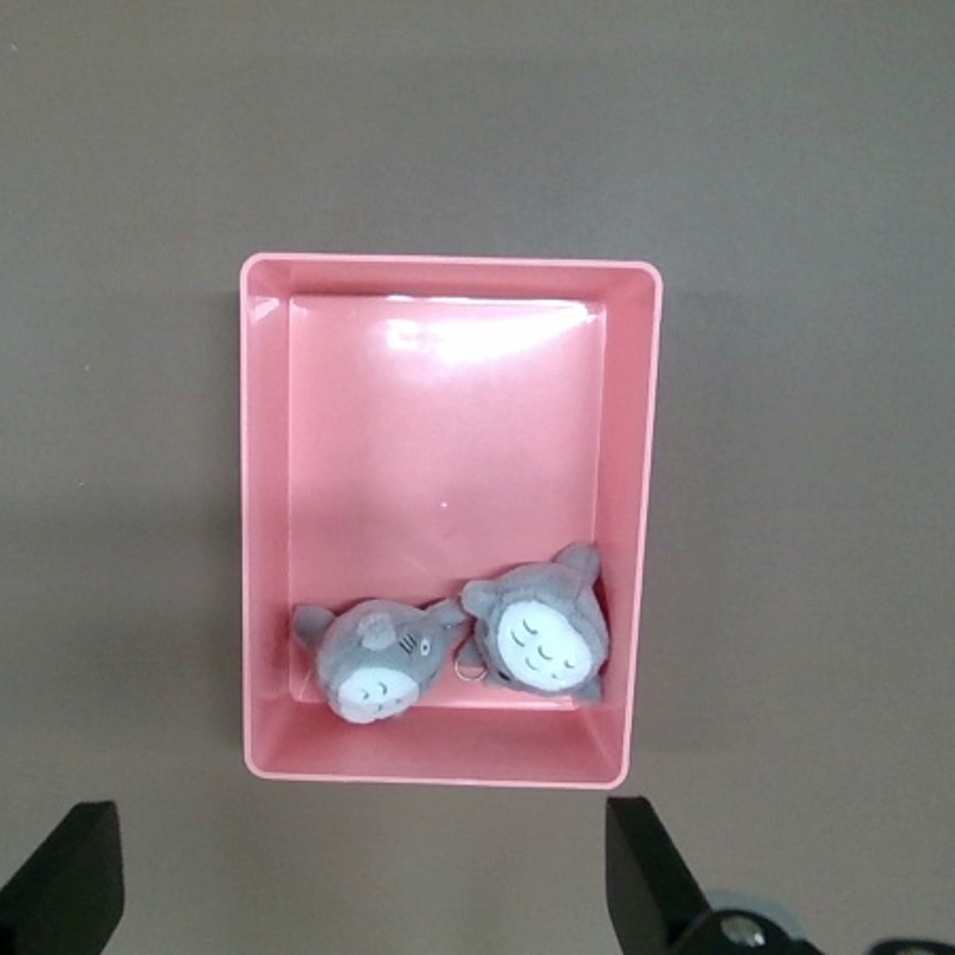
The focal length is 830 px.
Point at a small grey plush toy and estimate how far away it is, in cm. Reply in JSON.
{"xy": [543, 643], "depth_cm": 52.9}
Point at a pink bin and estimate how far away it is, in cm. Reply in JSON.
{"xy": [447, 413], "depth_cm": 57.7}
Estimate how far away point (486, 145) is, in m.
0.549
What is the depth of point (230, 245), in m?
0.563
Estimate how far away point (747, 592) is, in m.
0.593
